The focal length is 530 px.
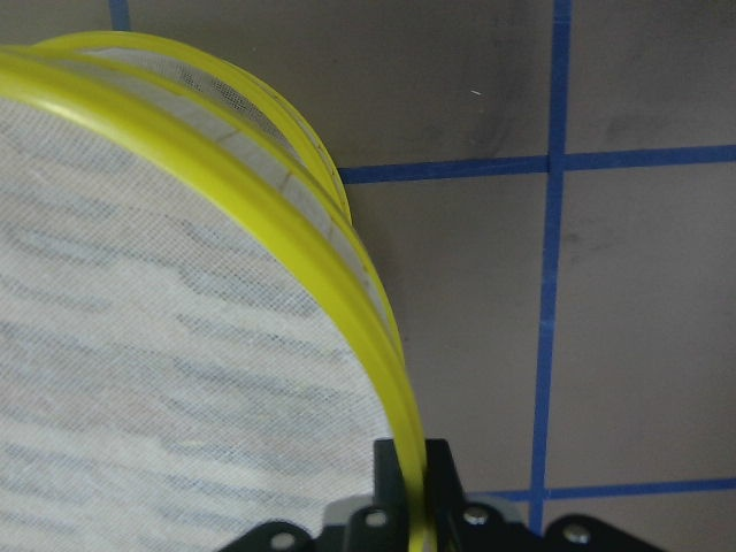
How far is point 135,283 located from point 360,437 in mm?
81

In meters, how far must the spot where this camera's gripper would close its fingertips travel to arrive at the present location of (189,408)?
0.07

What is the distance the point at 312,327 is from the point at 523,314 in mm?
223

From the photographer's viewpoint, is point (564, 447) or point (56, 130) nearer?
point (56, 130)

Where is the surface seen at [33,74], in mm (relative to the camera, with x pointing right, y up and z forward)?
(-66, 39, 103)

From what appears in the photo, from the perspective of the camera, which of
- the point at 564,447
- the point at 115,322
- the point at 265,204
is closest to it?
the point at 265,204

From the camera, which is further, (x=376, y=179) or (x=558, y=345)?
(x=558, y=345)

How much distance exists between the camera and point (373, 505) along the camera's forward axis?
117mm

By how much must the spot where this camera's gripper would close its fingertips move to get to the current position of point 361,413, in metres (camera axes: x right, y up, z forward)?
(-0.015, 0.017, 0.001)

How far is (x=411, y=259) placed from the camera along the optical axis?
1.092ft

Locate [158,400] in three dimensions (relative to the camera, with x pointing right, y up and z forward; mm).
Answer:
(-68, -40, 166)

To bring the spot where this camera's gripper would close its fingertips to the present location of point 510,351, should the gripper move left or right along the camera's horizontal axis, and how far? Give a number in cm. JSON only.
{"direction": "right", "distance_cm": 7.9}

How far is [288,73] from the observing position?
0.30 meters

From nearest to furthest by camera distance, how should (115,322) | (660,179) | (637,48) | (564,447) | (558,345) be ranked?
(115,322) → (637,48) → (660,179) → (558,345) → (564,447)

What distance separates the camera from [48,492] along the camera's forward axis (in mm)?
174

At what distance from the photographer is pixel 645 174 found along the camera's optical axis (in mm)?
317

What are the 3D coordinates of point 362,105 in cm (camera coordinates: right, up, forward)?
(-0.7, 9.6, 30.5)

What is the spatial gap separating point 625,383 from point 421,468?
273 mm

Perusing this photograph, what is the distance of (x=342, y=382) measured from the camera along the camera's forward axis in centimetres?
15.8

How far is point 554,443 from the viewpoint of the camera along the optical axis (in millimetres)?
374

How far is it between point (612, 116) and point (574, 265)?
0.09 metres

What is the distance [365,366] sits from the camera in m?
0.12

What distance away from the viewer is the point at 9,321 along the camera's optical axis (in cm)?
15.6

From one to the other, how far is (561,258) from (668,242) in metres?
0.07

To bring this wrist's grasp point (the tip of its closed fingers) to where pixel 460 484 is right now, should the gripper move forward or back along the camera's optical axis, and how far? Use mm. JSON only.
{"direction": "back", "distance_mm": 31}

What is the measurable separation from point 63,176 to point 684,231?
0.33 metres
